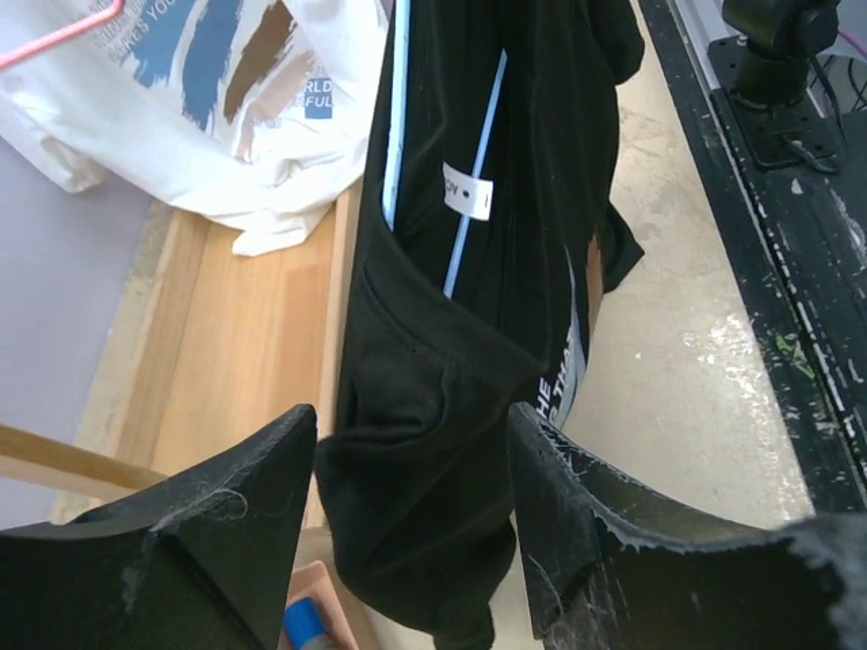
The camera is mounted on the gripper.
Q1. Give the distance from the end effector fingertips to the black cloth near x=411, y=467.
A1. 2.2 cm

